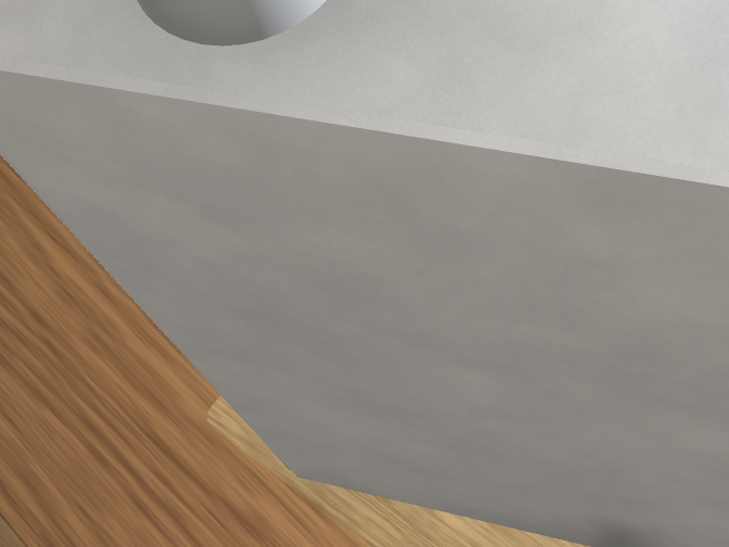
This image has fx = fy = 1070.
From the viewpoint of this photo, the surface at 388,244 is 12.5 inches away.
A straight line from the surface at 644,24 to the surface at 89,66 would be 5.5 inches long.
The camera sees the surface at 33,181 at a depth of 13.7 inches.
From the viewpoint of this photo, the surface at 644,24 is 10.1 inches away.
